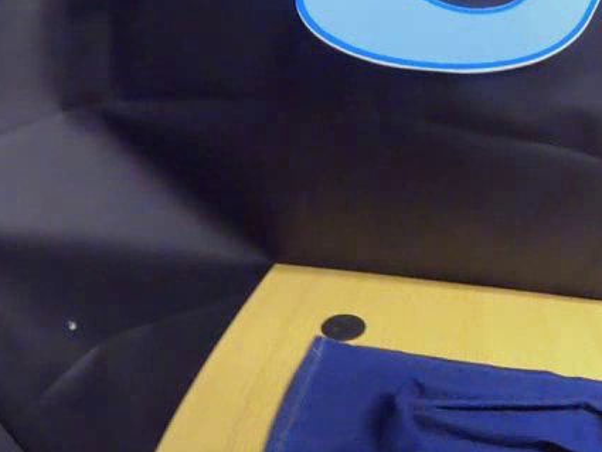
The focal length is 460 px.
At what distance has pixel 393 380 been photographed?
444 millimetres

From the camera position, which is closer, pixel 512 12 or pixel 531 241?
pixel 512 12

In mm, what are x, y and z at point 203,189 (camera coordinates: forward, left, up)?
(574, 129, 56)

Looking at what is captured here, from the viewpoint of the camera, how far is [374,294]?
600 mm

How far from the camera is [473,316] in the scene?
536mm

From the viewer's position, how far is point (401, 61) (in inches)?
16.40

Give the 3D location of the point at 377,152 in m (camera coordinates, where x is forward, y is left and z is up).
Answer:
(0.504, -0.080, 0.093)

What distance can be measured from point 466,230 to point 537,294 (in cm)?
16.4

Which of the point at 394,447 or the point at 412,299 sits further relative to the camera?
the point at 412,299

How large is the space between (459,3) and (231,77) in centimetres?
23.9

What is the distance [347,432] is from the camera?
383 millimetres

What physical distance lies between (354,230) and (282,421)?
0.281m

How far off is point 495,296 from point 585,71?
1.190 ft

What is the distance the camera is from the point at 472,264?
0.565 meters

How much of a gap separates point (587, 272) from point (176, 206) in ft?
1.849

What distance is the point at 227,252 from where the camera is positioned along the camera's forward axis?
25.39 inches

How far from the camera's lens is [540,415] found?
35.8 centimetres

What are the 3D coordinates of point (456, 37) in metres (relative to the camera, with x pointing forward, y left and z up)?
(0.388, -0.120, 0.208)

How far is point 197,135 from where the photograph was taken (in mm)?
529

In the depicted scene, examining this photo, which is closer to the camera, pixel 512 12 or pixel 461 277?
pixel 512 12

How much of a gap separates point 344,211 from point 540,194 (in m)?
0.238
